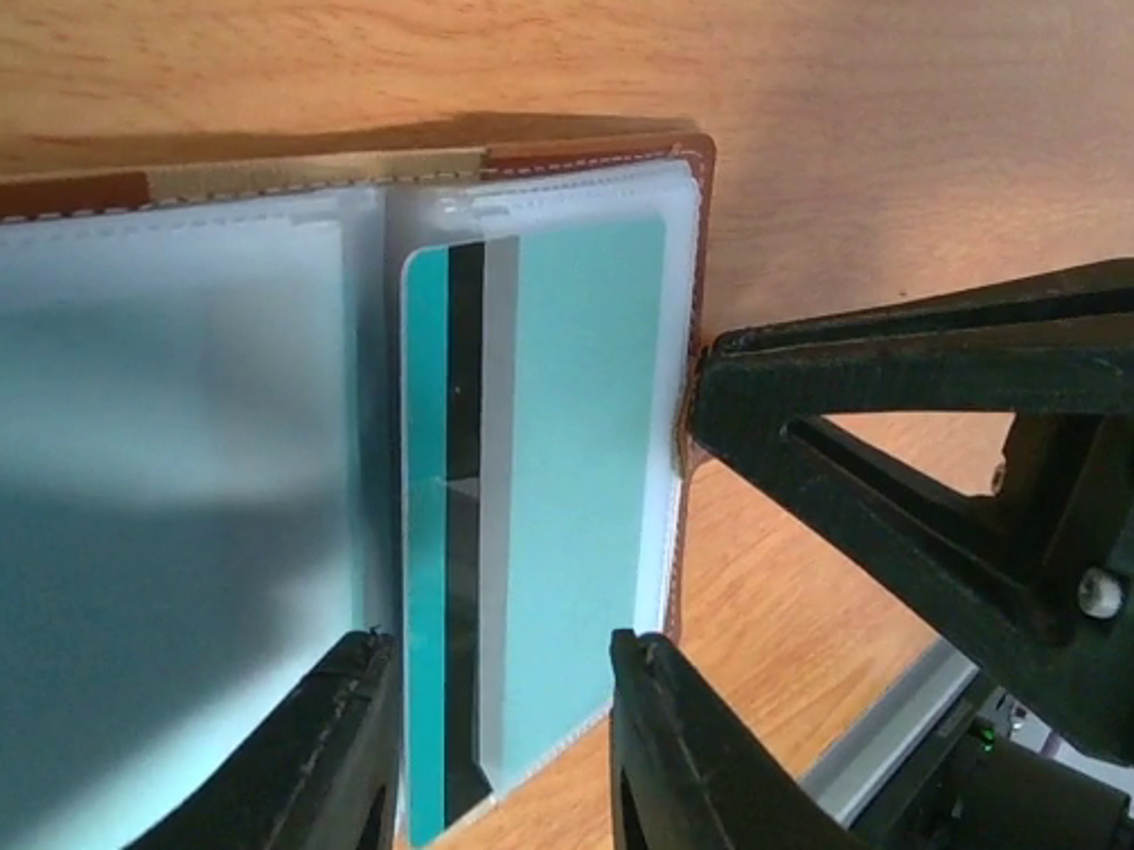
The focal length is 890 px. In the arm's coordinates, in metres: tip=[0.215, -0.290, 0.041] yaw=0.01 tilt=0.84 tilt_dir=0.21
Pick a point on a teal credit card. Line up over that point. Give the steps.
Teal credit card: pixel (535, 555)
Spot straight below the gripper: (346, 588)
Gap right in the picture ≈ 0.028 m
Gap up in the picture ≈ -0.003 m
Picture right, in the arm's axes = (cos(yaw), sin(yaw)) = (cos(0.01), sin(0.01)) = (1.000, 0.010)
Picture up, in the arm's axes = (-sin(yaw), cos(yaw)) = (-0.010, 1.000)
Move = gap right · picture right + gap up · picture up = 0.028 · (1.000, 0.010) + (-0.003) · (-0.010, 1.000) = (0.028, -0.003) m
New position = tip + move = (0.215, -0.290) + (0.028, -0.003) = (0.243, -0.293) m
Length of the move = √(0.028² + (-0.003)²) = 0.028 m
Lined up before the move (within 0.02 m)? 0.028 ≥ 0.02, so no
